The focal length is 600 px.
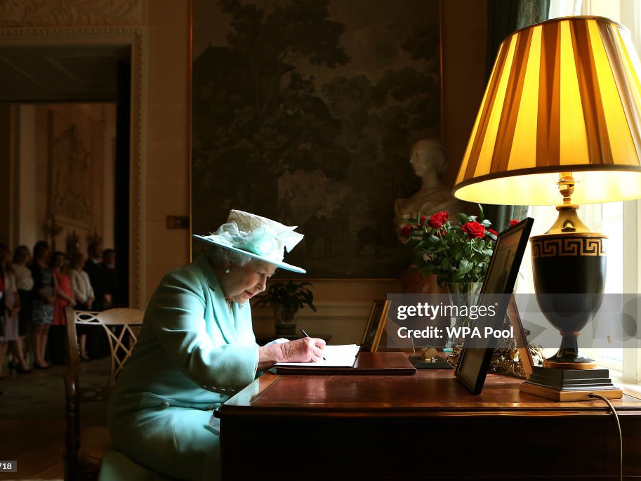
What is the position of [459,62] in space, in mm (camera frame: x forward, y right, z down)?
(4612, 1065, -1367)

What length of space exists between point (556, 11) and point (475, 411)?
2662 millimetres

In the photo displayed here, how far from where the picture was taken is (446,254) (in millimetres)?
2054

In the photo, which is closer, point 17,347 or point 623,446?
point 623,446

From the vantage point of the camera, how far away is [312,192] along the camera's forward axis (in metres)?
4.56

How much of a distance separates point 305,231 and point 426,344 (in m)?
2.40

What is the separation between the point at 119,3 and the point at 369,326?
3.67m

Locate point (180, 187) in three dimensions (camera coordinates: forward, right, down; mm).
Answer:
(4684, -1097, -417)

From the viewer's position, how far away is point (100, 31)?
4.71m

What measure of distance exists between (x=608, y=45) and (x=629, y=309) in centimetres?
140

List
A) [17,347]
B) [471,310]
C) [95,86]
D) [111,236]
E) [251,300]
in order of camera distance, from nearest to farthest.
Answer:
[471,310] < [251,300] < [95,86] < [17,347] < [111,236]

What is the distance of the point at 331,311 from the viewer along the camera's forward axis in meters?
4.56

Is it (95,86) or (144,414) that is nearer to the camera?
(144,414)

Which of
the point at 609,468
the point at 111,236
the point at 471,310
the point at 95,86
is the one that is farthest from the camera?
the point at 111,236

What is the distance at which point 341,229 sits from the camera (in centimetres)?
454

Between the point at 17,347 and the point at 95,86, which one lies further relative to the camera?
the point at 17,347

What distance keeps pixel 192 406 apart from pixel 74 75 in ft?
14.1

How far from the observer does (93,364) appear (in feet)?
30.1

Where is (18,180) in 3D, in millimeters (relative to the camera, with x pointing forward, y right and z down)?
(9399, -4738, -947)

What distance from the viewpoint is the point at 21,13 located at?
15.5 ft

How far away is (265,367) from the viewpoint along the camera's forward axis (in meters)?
1.86

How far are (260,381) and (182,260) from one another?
3299 millimetres

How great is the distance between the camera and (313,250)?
4.55m
